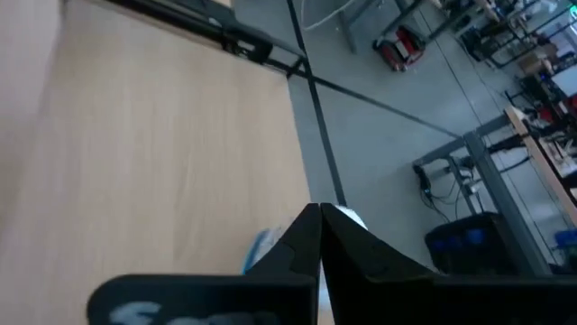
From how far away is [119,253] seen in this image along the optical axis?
0.527ft

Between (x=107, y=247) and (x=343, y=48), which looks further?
(x=343, y=48)

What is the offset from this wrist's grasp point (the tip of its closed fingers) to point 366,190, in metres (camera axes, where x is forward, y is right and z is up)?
(1.850, 0.499, -0.161)

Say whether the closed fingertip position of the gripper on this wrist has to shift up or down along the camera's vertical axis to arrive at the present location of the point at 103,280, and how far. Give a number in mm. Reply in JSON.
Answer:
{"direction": "down", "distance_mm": 42}

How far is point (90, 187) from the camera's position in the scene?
0.547ft

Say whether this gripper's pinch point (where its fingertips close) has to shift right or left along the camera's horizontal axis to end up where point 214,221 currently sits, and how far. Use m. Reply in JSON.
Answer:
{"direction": "left", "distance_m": 0.063}

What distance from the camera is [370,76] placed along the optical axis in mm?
2778

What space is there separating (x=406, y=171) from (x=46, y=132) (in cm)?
245.5

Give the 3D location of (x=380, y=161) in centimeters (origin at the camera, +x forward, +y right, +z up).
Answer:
(221.8, 68.6, 2.2)

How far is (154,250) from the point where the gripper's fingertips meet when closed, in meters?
0.115

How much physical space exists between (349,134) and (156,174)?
2.027m

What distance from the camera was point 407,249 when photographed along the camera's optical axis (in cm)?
192.3

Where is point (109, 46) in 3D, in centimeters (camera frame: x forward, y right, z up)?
(21.3, -13.2, 8.6)

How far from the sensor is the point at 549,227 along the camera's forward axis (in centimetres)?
254.3

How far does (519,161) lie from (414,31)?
64.65 inches

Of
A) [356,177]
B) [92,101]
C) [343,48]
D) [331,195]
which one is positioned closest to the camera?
[92,101]

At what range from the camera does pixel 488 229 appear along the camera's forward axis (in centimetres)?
173.8

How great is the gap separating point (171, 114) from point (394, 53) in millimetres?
3353

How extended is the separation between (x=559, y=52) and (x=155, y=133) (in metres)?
5.965

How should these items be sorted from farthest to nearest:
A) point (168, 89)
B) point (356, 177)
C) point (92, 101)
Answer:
point (356, 177), point (168, 89), point (92, 101)

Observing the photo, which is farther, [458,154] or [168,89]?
[458,154]

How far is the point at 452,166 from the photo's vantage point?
234.7 cm

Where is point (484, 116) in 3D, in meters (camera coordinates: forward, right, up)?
(4.032, 2.695, 0.666)

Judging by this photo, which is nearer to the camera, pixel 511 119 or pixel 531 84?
pixel 511 119

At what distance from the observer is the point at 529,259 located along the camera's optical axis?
1522 millimetres

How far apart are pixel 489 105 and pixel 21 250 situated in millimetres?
5450

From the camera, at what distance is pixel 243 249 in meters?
0.205
